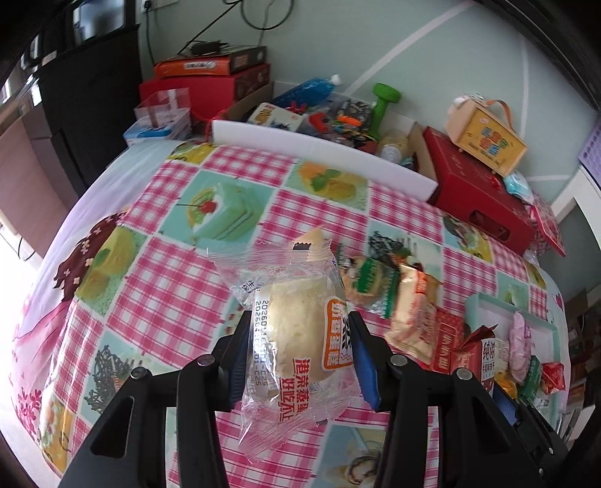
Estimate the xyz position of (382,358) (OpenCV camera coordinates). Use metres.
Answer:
(0.030, 0.037, 0.075)

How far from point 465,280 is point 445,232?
8.0 cm

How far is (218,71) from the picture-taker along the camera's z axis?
345 mm

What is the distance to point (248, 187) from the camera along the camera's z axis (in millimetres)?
288

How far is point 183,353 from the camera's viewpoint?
7.16 inches

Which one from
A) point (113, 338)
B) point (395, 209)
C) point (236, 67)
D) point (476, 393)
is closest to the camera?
point (476, 393)

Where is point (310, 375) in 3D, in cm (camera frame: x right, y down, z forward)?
(0.4, 4.3, 7.8)

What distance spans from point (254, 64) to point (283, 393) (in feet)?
2.070

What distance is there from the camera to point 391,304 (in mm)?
224

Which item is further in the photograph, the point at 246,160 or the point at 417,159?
the point at 417,159

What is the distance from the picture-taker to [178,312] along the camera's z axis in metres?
0.200

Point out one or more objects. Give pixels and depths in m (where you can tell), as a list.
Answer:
- yellow carton (484, 139)
- red box (476, 192): 0.351 m
- checked tablecloth (180, 293): 0.211 m
- clear-wrapped steamed cake (301, 330)
- white foam strip (319, 150): 0.337 m

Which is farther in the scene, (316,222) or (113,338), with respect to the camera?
(316,222)

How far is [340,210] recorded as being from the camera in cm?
29.1

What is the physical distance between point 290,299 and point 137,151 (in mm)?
448

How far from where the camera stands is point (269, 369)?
76 mm

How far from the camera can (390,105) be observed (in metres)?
0.476

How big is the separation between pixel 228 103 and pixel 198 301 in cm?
42.3
